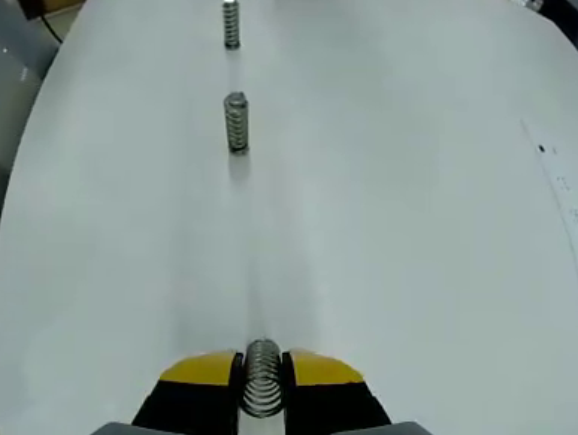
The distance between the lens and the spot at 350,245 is 8.6 inches.
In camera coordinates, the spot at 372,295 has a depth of 8.1 inches.
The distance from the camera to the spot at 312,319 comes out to 7.7 inches.
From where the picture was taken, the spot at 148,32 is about 11.6 inches away.
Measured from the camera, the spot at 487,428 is 6.8 inches away.
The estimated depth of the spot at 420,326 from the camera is 7.9 inches.
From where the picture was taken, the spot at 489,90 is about 12.5 inches away.
